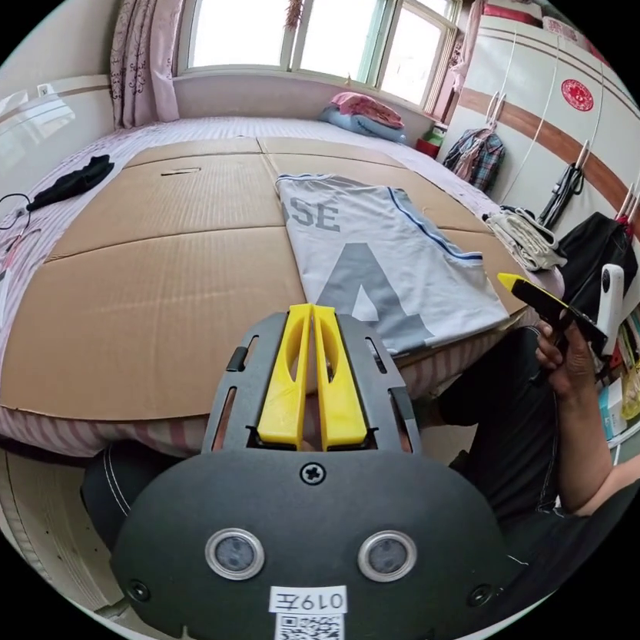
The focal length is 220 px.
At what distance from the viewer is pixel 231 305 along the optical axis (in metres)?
0.335

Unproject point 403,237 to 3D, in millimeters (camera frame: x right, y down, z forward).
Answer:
(235, -226, 545)

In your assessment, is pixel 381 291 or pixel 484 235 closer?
pixel 381 291

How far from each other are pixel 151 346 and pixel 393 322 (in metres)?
0.411

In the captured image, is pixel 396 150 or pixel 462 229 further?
pixel 396 150

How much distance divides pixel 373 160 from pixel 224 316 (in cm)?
128.4

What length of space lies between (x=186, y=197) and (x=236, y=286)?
41.4cm

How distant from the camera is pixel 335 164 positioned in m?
0.849

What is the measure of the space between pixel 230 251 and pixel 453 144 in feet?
12.994

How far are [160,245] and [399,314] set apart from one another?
20.69 inches

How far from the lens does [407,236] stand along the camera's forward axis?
547 mm

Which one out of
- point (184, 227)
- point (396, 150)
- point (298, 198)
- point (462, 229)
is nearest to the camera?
point (184, 227)

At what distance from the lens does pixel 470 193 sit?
134.6cm

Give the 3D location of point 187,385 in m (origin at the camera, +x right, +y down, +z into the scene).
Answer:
(-0.178, 0.091, 0.251)

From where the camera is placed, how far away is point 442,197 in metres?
0.901

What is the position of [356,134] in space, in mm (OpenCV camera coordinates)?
(445, -2089, 1867)

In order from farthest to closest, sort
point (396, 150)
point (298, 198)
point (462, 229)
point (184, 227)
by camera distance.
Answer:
point (396, 150) → point (462, 229) → point (298, 198) → point (184, 227)

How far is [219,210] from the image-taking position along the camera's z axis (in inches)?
18.88

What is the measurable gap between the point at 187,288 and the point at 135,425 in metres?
0.240

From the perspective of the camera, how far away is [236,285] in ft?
1.177

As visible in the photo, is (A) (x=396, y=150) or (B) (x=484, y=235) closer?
(B) (x=484, y=235)

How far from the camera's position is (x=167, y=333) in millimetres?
281

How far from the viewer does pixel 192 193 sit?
518 millimetres
